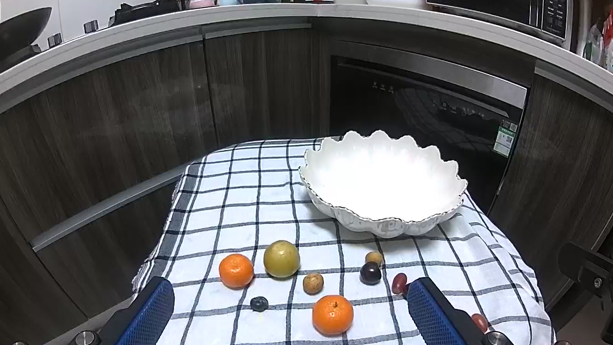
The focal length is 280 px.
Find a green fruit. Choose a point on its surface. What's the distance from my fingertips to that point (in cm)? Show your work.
Where the fingertips would meet: pixel (289, 271), depth ≈ 13.1 cm
Green fruit: pixel (282, 256), depth ≈ 34.9 cm
Ahead = object depth - fingertip depth = 34.9 - 13.1 = 21.8 cm
Right of the fingertips ≈ -0.9 cm
Down from the fingertips ≈ 3.7 cm
Distance = √(ahead² + right² + down²) = √(21.8² + (-0.9)² + 3.7²) = 22.1 cm
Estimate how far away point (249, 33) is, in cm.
65.3
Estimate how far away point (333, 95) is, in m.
0.89
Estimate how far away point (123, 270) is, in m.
0.70
